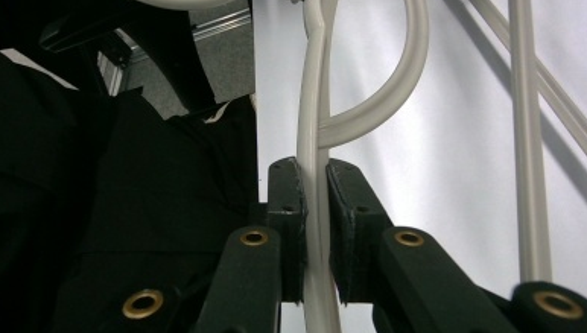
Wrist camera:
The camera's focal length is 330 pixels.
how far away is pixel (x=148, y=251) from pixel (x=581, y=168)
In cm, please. 31.4 cm
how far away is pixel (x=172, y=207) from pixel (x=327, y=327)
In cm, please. 25.9 cm
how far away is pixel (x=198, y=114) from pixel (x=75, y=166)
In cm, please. 20.8 cm
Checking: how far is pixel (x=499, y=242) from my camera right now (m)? 0.191 m
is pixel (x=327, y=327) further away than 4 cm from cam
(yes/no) yes
